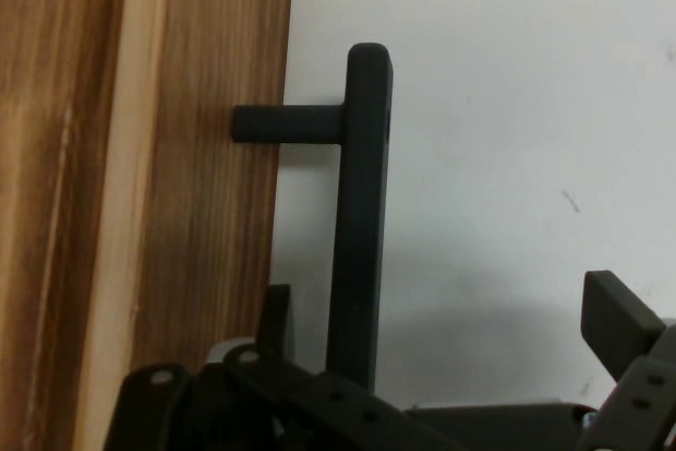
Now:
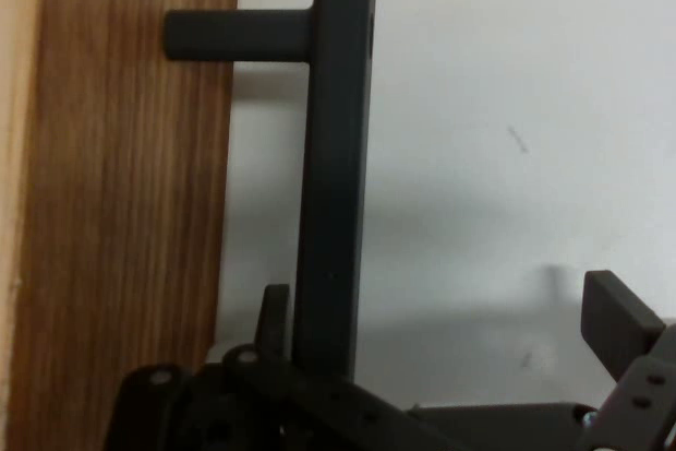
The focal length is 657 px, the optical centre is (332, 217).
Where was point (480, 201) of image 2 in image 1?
[542, 256]
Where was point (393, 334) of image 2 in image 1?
[468, 368]
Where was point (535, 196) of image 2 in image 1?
[590, 252]
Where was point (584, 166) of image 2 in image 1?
[631, 228]
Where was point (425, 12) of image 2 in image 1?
[493, 99]
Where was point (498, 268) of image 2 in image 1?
[559, 313]
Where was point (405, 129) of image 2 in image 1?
[476, 195]
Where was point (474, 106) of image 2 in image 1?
[536, 176]
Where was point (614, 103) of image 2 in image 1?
[655, 176]
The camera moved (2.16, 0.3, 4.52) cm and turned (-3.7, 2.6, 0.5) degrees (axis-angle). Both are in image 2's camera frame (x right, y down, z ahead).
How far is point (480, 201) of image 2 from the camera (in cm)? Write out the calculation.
Match in image 1: (542, 256)
Lens distortion: small
Without the rotation = (542, 256) rotated by (3.7, -2.6, -0.5) degrees = (509, 212)
Shift in x = 509 − 480 = 29 px
Pixels from centre = 509 − 332 = 177 px
Depth = (focal length × move right − pixels from centre × move ahead) ÷ shift = (657 × 2.16 − 177 × 4.52) ÷ 29 = (1419.12 − 800.04) ÷ 29 = 619.08 ÷ 29 = 21.3 cm
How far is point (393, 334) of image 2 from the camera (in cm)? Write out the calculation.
Match in image 1: (468, 368)
Lens distortion: small
Without the rotation = (468, 368) rotated by (3.7, -2.6, -0.5) degrees = (437, 322)
Shift in x = 437 − 393 = 44 px
Pixels from centre = 437 − 332 = 105 px
Depth = (focal length × move right − pixels from centre × move ahead) ÷ shift = (657 × 2.16 − 105 × 4.52) ÷ 44 = (1419.12 − 474.6) ÷ 44 = 944.52 ÷ 44 = 21.5 cm
